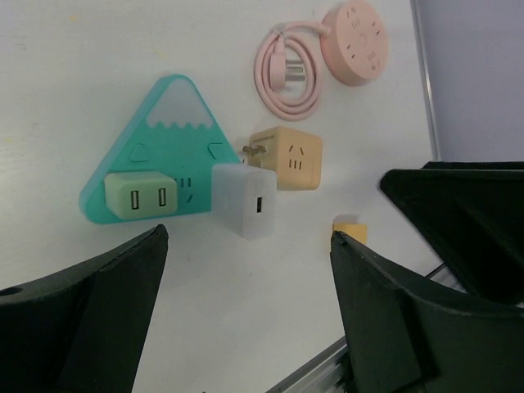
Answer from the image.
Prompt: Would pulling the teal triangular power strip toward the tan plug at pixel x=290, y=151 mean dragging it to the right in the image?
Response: yes

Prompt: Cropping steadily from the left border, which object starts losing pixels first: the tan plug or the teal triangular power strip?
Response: the teal triangular power strip

